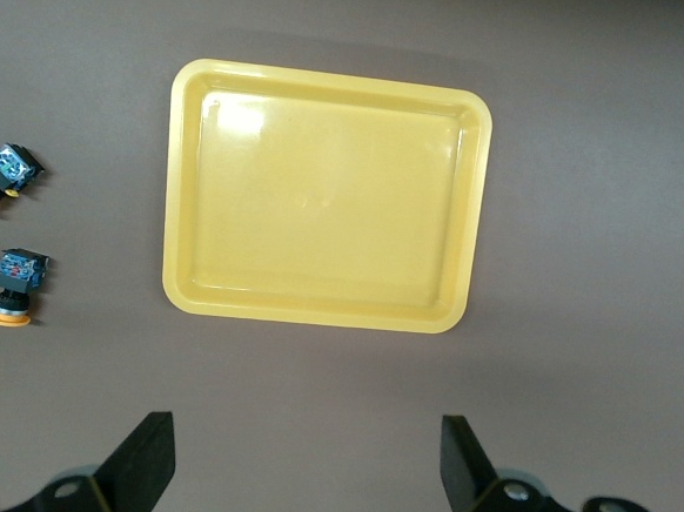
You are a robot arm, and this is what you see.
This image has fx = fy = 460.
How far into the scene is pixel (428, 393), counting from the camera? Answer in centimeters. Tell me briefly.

55.1 centimetres or so.

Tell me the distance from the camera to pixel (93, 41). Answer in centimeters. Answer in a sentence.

I'd estimate 47.3 centimetres.

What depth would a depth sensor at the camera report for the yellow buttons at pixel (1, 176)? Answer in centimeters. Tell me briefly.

Roughly 46.0 centimetres from the viewpoint.

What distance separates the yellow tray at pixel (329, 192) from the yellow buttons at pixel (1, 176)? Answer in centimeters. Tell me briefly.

Roughly 33.7 centimetres in a straight line.

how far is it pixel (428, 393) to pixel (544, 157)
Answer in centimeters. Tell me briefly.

Roughly 30.9 centimetres.

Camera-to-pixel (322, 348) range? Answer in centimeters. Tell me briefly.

Estimated at 53.5 centimetres.

